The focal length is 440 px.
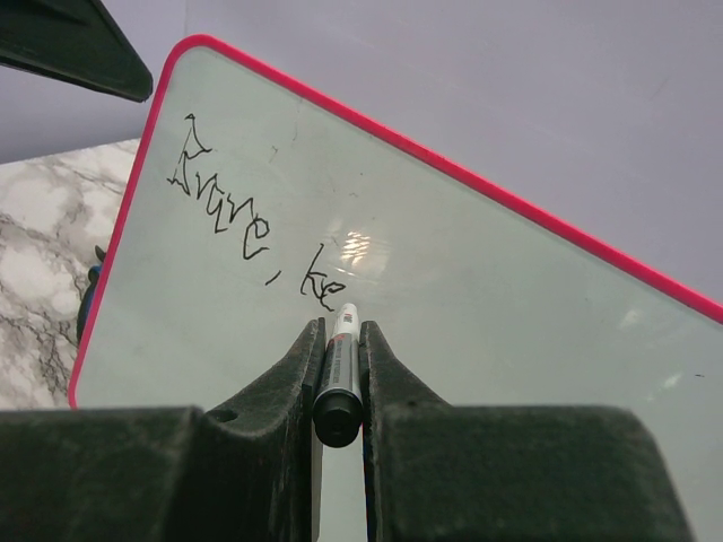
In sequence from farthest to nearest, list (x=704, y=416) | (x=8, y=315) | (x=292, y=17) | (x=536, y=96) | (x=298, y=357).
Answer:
(x=292, y=17)
(x=536, y=96)
(x=8, y=315)
(x=704, y=416)
(x=298, y=357)

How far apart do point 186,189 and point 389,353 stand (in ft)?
0.602

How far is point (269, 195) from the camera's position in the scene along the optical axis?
0.748ft

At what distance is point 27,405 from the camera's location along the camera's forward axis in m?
0.330

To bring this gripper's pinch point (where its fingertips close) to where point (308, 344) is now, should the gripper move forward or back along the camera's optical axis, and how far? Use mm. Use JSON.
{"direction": "back", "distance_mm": 29}

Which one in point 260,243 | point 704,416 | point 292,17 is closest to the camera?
point 704,416

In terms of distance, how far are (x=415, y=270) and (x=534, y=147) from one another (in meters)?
0.397

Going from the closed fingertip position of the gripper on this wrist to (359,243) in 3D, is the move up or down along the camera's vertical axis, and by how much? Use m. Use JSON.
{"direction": "up", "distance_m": 0.034}

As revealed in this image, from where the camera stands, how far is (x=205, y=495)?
0.129 ft

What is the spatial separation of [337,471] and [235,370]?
79 millimetres

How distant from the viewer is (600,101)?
0.479m

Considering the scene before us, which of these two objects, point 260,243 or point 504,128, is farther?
point 504,128

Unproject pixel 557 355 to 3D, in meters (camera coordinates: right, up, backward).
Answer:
(0.082, -0.035, -0.188)

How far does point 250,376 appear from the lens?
0.248 metres

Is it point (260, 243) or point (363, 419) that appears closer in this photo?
point (363, 419)

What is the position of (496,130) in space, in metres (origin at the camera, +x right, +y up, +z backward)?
(0.161, 0.176, -0.540)

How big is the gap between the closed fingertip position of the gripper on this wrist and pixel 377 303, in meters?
0.067

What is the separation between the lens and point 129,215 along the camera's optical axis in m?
0.264

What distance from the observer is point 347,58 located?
1.956 ft

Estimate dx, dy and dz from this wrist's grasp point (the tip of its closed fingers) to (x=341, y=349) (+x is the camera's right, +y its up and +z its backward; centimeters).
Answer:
(-0.1, -0.2, 2.5)

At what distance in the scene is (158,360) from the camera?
0.272m

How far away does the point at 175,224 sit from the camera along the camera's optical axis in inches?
9.94

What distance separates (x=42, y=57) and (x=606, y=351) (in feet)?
0.869

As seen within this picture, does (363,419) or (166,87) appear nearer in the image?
(363,419)

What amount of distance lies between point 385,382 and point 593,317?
126 millimetres

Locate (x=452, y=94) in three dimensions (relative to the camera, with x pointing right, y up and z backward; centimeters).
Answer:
(10.9, 22.4, -54.9)

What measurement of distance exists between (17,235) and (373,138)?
0.445 metres
